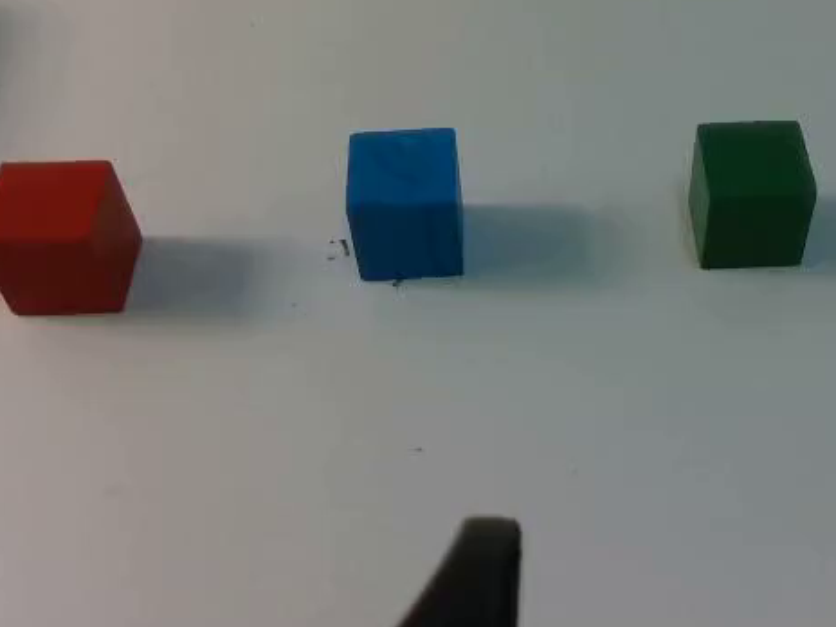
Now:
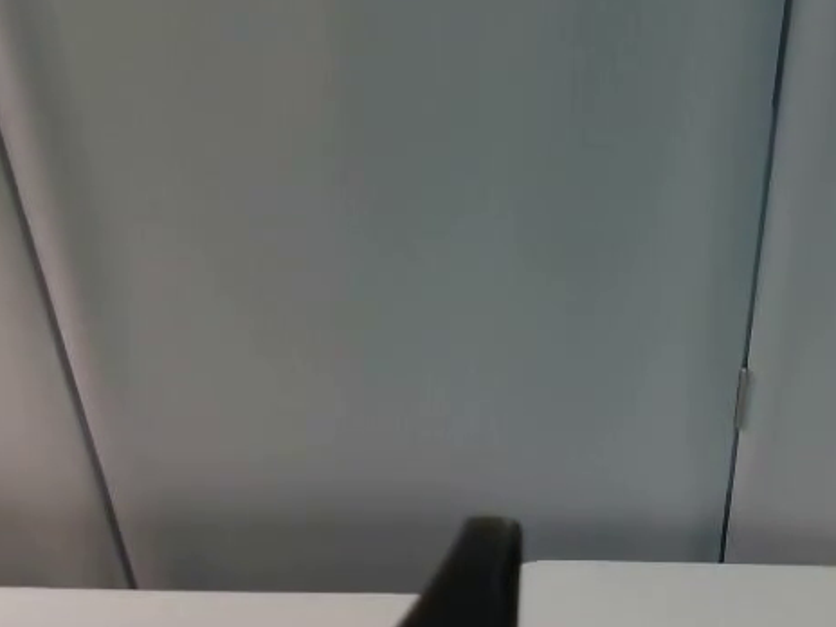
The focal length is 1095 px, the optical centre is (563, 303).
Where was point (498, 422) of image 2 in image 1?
out of view
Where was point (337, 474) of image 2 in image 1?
out of view
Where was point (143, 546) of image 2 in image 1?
out of view
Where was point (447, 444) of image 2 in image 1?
out of view
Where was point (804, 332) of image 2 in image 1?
out of view
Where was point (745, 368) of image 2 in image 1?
out of view
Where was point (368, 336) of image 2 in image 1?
out of view
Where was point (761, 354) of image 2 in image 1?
out of view
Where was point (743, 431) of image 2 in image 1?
out of view
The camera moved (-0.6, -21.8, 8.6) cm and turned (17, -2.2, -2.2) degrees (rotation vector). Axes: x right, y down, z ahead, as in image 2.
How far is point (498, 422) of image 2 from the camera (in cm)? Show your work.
In image 1: out of view, so can't triangulate
Depth by eye ≈ 69.3 cm
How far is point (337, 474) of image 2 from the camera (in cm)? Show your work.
In image 1: out of view, so can't triangulate
Depth by eye ≈ 72.0 cm
